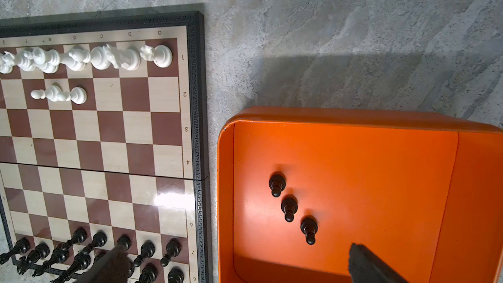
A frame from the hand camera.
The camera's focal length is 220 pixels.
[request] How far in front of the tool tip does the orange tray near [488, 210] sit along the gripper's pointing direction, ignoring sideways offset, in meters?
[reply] 0.04 m
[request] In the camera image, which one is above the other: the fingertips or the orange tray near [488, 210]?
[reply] The orange tray near [488, 210]
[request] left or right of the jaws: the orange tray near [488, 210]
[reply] Right
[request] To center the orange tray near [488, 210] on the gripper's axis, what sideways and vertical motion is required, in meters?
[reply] Right by 0.16 m and down by 0.02 m
